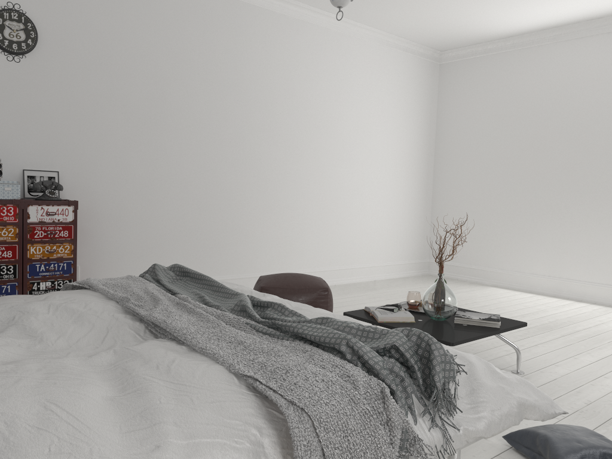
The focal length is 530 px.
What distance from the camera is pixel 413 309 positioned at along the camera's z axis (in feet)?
11.5

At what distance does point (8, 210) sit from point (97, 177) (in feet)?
2.64

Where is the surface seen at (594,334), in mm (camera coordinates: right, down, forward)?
(2362, 859, 4341)

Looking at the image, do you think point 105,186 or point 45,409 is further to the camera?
point 105,186

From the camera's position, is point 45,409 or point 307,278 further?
point 307,278

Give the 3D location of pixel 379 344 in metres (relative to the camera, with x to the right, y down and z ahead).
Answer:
(0.23, 0.36, 1.66)

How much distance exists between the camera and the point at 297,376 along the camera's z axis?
4.59 ft

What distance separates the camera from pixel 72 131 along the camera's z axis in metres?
4.22

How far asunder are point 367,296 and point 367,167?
67.5 inches

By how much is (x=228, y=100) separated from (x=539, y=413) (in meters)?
4.12

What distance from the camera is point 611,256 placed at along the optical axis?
5.63m

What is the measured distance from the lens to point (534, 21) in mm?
5791

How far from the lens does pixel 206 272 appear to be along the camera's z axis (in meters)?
5.11

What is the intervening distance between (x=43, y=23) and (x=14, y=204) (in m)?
1.42

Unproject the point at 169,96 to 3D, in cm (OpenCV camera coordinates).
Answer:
(-122, -119, 473)

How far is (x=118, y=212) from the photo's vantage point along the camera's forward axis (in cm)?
451

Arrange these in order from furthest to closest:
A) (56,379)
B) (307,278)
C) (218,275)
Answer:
(218,275) > (307,278) > (56,379)

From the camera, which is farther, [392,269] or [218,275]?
[392,269]

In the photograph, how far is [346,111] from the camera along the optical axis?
6.16 metres

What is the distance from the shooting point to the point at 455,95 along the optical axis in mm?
7053

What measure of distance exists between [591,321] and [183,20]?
459 centimetres

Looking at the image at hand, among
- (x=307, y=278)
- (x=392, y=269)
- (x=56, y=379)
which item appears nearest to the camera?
(x=56, y=379)

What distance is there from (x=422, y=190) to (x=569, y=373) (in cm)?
414
